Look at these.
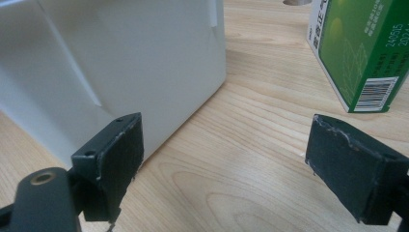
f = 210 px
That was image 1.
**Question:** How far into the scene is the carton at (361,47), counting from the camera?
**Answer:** roughly 14.4 centimeters

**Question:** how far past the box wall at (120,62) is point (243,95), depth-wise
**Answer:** roughly 9.2 centimeters

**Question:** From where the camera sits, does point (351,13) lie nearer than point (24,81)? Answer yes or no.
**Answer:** no

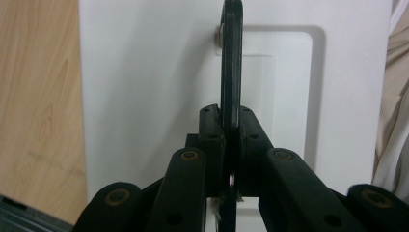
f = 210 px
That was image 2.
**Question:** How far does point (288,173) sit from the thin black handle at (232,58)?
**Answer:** roughly 4.7 centimeters

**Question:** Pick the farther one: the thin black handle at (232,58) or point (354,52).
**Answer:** point (354,52)

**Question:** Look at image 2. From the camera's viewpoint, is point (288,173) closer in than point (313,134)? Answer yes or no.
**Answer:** yes

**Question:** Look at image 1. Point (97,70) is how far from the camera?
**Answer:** roughly 10.3 centimeters

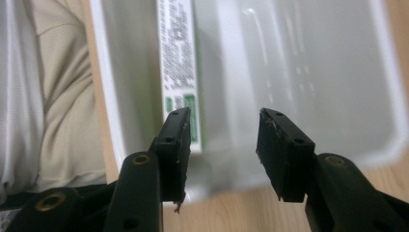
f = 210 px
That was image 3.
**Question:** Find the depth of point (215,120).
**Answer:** roughly 25.4 centimeters

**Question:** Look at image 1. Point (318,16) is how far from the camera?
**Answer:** roughly 22.0 centimeters

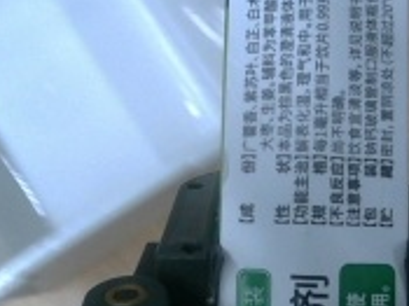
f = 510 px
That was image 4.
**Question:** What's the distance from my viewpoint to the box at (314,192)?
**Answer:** roughly 8.0 centimeters

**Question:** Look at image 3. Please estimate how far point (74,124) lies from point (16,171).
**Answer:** roughly 9.2 centimeters

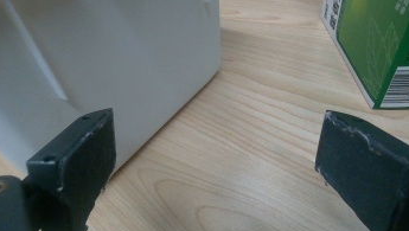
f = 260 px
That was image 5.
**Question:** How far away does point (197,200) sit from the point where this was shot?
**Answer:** roughly 13.8 centimeters

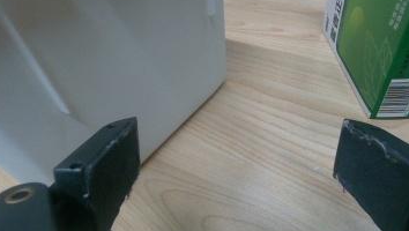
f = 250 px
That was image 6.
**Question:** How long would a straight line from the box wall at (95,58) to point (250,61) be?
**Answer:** roughly 16.3 centimeters

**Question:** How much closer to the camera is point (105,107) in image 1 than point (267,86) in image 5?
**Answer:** 8.8 centimeters

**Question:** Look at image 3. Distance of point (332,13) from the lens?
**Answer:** roughly 25.6 centimeters

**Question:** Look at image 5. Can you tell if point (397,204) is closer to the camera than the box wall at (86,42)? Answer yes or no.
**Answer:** yes

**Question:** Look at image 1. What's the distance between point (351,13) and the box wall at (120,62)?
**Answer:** roughly 16.9 centimeters

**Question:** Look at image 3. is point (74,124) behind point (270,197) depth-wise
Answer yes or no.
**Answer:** yes

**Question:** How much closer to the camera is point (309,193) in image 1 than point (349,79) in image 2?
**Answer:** 5.4 centimeters

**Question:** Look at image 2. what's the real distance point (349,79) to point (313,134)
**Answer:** roughly 5.6 centimeters

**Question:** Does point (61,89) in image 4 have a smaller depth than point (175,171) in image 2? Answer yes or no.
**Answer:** no

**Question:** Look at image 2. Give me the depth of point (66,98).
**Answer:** roughly 30.9 centimeters

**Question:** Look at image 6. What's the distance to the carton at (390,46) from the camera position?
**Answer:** roughly 14.0 centimeters

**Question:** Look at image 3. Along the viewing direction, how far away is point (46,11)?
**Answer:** roughly 29.8 centimeters

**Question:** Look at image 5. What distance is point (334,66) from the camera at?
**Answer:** roughly 21.2 centimeters

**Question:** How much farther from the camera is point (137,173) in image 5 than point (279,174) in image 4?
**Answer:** 7.3 centimeters

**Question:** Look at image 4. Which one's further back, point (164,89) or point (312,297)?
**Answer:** point (164,89)

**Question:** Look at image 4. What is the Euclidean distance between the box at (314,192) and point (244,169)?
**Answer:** roughly 1.2 centimeters

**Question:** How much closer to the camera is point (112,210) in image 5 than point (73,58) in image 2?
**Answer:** 16.6 centimeters

